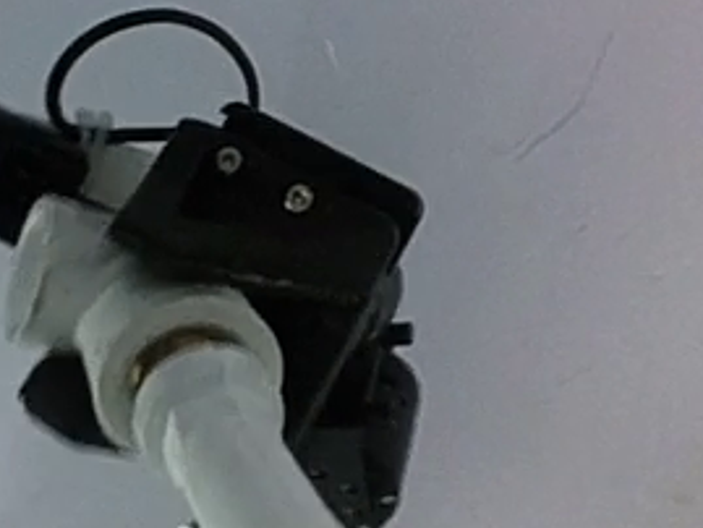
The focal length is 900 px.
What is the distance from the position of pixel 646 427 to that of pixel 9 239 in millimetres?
536

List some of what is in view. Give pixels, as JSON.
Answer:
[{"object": "faucet", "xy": [265, 511]}]

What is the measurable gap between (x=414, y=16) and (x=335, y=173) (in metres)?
0.442

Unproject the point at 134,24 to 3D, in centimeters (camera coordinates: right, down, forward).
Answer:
(-16.8, -18.7, 67.3)

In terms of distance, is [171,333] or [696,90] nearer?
[171,333]

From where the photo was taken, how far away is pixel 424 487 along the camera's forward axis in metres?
0.686

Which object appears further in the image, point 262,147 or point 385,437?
point 385,437

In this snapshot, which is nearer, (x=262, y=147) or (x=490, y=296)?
(x=262, y=147)

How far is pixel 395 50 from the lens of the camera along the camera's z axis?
65.6 cm

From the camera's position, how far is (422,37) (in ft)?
2.142

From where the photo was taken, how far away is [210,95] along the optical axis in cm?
67.3

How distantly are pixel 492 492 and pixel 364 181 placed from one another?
492 mm

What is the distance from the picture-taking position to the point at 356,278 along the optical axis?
226 mm

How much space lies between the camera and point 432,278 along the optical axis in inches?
26.35

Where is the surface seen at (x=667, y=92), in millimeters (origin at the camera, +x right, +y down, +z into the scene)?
(236, -122, 633)

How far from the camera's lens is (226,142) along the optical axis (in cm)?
22.7

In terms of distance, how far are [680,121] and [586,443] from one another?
24.9 cm

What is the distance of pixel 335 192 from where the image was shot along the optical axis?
22.8 cm
